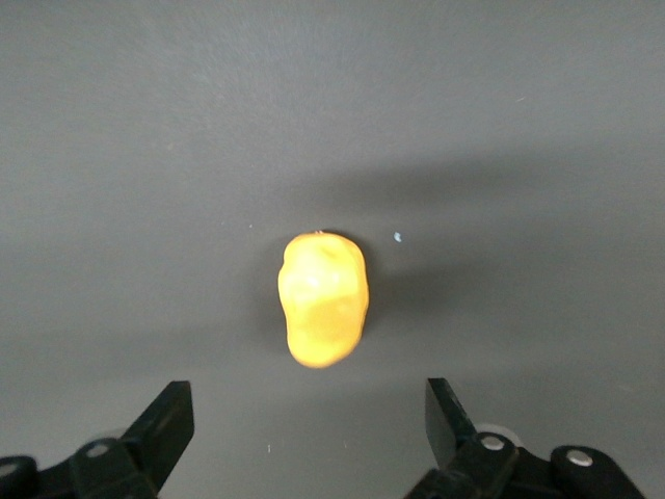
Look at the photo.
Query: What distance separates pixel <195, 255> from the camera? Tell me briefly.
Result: It's about 29.7 cm away.
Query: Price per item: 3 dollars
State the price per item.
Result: The price per item is 3 dollars.
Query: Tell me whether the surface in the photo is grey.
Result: Yes, it's grey.
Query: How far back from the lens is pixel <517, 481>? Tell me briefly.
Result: Depth: 9.8 cm.
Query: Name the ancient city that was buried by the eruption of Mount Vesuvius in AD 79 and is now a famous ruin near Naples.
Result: Pompeii
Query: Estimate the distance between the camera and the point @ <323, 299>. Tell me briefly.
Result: Approximately 25.0 cm.
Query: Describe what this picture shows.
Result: A lumpy, rounded yellow object lies on a plain grey surface, with two black gripper fingers reaching in from the bottom corners.
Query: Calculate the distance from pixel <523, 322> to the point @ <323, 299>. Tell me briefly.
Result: Best guess: 16.9 cm.
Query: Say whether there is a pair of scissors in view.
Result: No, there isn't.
